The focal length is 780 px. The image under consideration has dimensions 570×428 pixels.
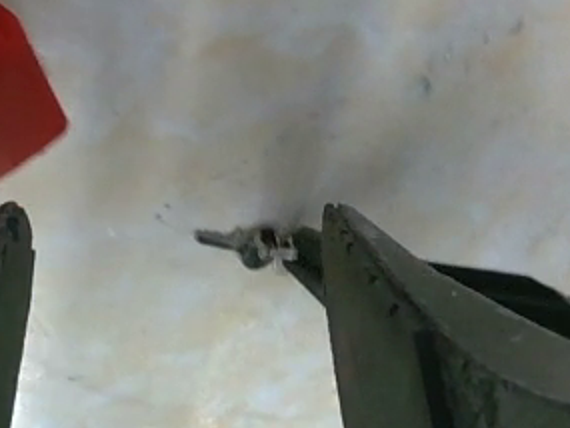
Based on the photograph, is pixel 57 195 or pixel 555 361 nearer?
pixel 555 361

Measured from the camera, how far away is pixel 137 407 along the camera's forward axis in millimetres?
264

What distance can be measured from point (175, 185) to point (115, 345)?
2.23 inches

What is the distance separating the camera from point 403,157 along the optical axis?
0.898ft

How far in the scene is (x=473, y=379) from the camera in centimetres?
7.8

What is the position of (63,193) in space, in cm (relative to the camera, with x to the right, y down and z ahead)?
(-5.8, -0.5, 19.9)

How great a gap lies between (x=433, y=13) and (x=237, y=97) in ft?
0.235

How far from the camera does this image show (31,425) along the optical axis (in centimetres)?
23.9

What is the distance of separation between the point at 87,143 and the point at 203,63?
0.122 ft

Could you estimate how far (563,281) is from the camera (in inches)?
15.53

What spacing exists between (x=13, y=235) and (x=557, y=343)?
84mm

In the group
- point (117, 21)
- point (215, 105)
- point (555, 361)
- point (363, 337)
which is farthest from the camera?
point (215, 105)

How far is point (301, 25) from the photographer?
0.215 meters

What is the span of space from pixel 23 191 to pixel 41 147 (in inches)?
1.09

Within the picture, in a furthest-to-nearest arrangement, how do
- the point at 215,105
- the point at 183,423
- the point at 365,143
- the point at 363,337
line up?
the point at 183,423, the point at 365,143, the point at 215,105, the point at 363,337

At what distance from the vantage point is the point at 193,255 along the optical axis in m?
0.240

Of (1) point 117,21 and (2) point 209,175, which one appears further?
(2) point 209,175

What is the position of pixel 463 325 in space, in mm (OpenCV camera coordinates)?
(20, 12, 94)

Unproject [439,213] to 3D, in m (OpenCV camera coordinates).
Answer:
(0.056, -0.001, 0.304)

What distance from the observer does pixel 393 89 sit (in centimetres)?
25.2

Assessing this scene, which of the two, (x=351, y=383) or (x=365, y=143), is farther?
(x=365, y=143)

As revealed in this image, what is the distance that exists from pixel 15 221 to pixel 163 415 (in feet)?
0.512

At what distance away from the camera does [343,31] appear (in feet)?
0.740
